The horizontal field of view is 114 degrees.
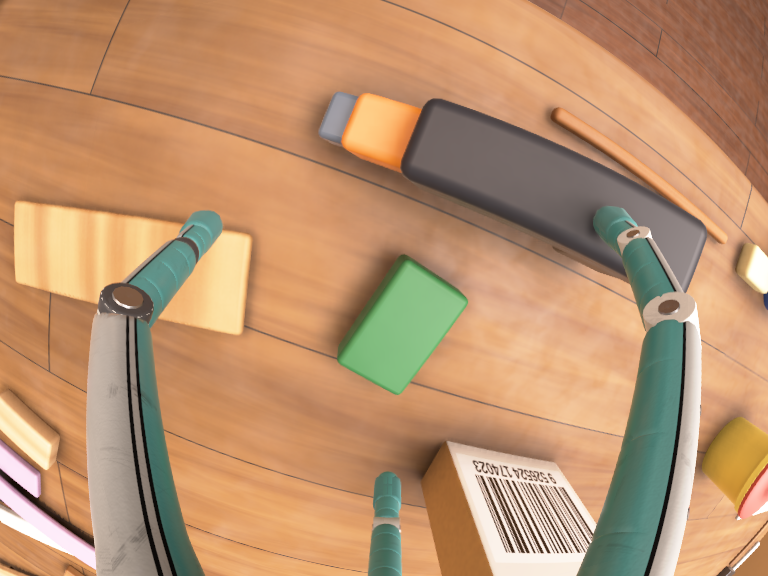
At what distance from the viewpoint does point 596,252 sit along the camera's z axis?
0.160 meters

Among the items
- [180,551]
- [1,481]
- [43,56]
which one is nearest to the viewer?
[180,551]

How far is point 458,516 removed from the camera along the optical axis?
22.2 cm

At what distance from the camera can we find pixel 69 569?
32.0 centimetres

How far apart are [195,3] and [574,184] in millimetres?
264

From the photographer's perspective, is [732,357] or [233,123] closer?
[233,123]

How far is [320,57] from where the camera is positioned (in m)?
0.213

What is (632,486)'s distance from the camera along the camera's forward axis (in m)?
0.045

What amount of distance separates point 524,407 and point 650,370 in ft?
0.817

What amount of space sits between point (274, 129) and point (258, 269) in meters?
0.091

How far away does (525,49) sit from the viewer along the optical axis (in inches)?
8.62

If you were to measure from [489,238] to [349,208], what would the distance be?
9.5cm

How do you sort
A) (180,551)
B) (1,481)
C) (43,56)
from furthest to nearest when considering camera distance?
(1,481)
(43,56)
(180,551)

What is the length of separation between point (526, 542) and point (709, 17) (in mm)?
1802

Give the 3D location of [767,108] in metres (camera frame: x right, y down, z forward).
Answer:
(1.664, -0.779, 0.952)

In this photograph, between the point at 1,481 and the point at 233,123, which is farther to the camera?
the point at 1,481

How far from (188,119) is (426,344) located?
0.215 m

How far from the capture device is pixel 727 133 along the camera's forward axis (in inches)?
38.44

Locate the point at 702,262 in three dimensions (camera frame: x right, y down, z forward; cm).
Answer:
(29.3, -2.3, 27.2)

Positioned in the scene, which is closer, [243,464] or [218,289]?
[218,289]

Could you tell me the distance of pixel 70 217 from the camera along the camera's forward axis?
8.42 inches

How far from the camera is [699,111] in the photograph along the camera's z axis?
3.122 ft

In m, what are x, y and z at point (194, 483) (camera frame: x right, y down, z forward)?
(-0.171, 0.176, 0.290)
